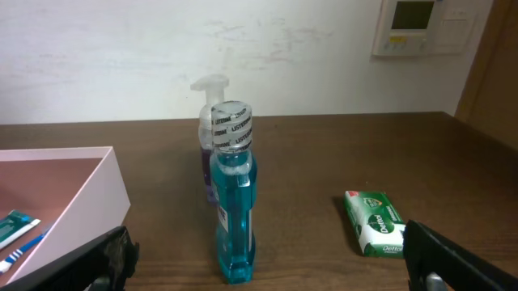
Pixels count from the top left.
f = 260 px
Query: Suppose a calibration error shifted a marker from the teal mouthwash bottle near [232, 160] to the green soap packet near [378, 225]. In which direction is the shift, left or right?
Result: right
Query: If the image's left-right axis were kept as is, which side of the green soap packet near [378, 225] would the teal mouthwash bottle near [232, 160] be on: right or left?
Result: left
